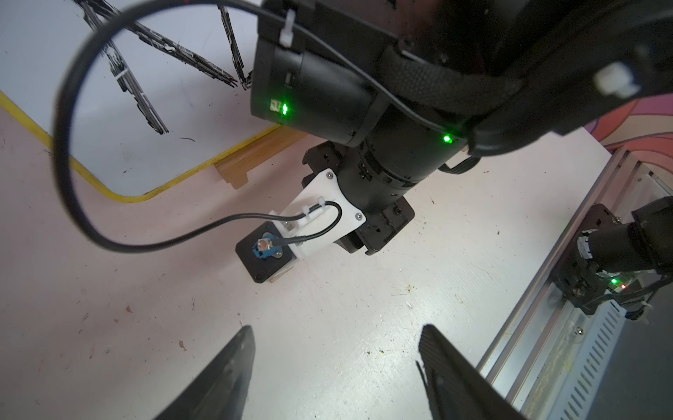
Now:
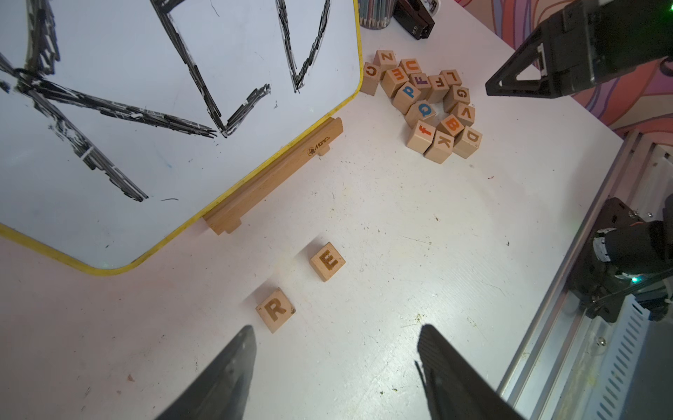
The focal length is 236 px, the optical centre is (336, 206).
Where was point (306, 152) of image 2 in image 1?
hidden
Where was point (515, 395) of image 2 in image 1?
[495, 371]
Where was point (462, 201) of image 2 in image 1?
[458, 189]
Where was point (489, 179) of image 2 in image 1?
[484, 172]
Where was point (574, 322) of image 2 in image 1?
[555, 311]
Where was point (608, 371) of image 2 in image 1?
[583, 359]
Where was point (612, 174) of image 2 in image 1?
[599, 183]
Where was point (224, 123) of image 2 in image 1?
[245, 75]
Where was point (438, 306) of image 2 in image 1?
[428, 281]
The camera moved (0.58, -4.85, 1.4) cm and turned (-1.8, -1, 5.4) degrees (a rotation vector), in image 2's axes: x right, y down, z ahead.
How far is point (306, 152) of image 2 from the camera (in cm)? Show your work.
Same point in image 1: hidden, so can't triangulate
Depth ≈ 27.9 cm
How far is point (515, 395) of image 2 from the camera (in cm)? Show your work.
Same point in image 1: (495, 371)
Lens distortion: small, but non-square pixels can throw off triangulation
Depth ≈ 27.9 cm
